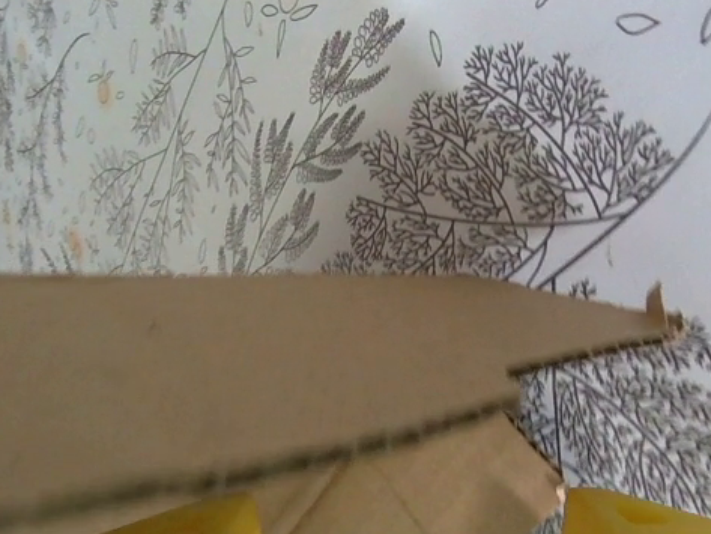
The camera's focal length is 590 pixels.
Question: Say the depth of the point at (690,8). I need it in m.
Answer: 0.089 meters

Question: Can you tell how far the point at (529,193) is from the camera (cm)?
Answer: 11.2 centimeters

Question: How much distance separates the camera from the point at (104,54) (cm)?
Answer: 23.4 centimeters

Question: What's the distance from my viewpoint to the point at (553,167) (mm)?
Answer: 108 millimeters

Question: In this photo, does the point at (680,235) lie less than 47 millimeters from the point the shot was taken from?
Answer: nope

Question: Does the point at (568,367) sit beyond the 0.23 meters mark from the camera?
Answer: nope

